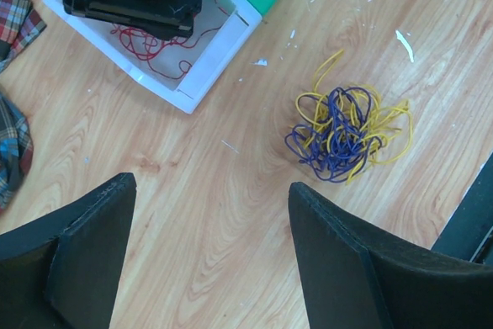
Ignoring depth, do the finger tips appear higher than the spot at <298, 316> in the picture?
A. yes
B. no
A. yes

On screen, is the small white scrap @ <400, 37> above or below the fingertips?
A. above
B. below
A. above

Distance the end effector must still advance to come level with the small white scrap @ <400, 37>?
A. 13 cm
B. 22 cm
B. 22 cm

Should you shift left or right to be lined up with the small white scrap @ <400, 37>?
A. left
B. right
B. right

